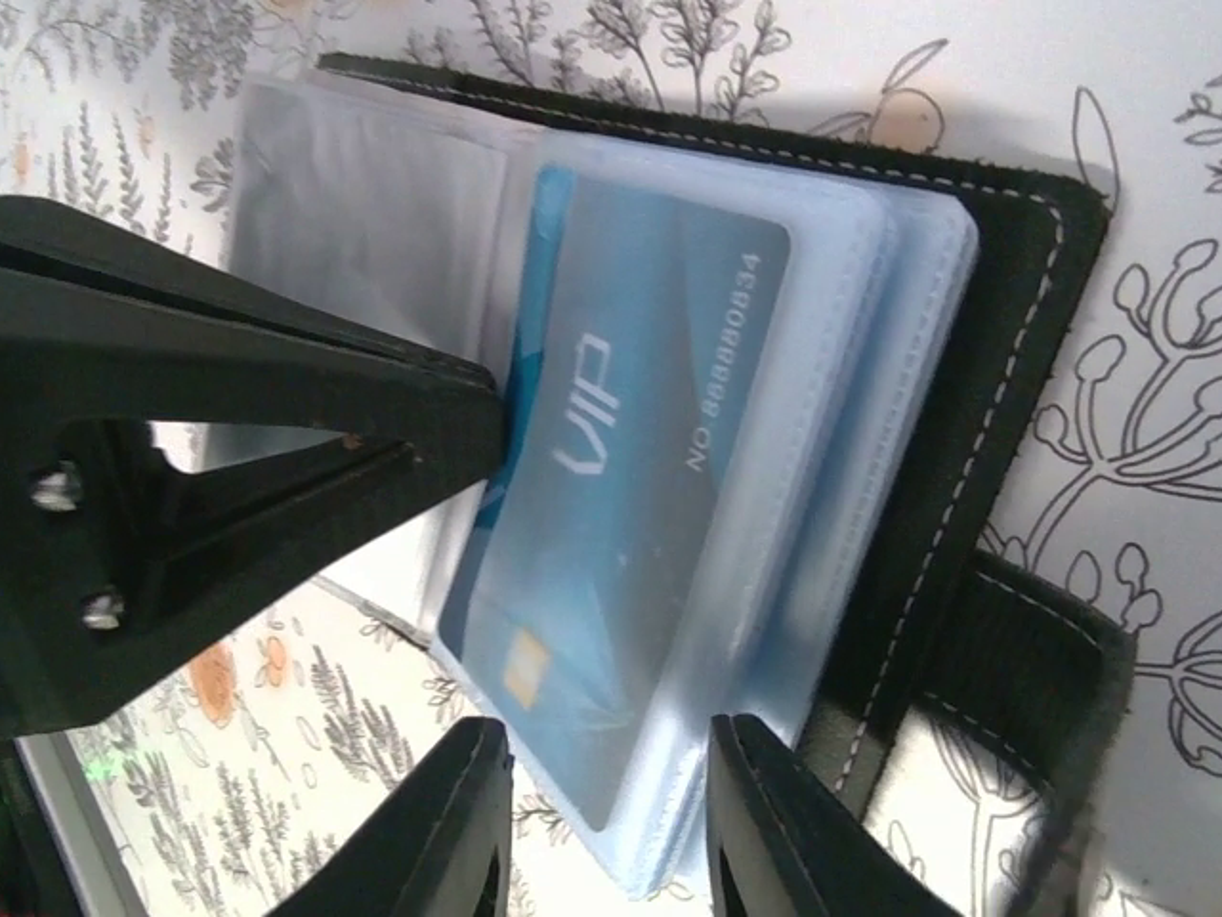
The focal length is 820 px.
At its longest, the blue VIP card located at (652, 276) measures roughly 3.4 in.
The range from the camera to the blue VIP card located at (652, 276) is 4.2 in.
